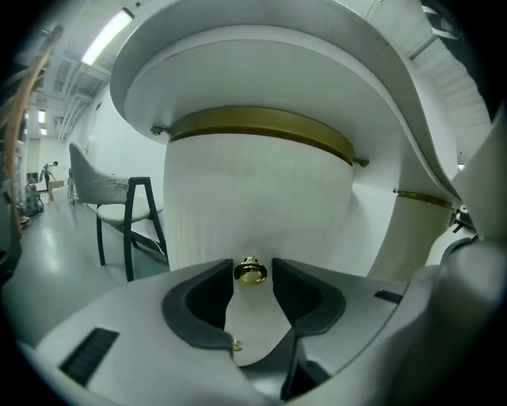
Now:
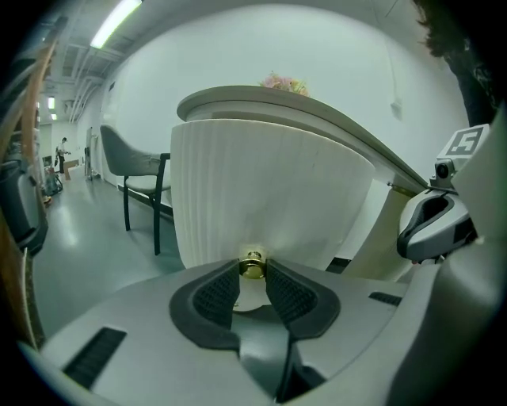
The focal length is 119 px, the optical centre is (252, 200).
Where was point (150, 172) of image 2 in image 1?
[116, 200]
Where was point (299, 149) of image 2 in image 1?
moved
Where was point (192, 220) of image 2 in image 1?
moved
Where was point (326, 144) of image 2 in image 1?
moved
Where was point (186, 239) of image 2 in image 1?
moved
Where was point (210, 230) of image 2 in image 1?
moved
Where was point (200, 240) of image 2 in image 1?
moved
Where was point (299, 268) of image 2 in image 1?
on the gripper
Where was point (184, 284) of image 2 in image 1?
on the gripper
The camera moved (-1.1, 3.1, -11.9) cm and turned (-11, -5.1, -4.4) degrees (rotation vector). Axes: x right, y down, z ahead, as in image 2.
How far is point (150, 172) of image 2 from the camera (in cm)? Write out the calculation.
Match in image 1: (116, 200)
Lens distortion: too large to triangulate
Estimated depth ≈ 51.0 cm
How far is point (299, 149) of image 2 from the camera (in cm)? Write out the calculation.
Match in image 1: it moved, so can't triangulate
Estimated depth ≈ 8.2 cm
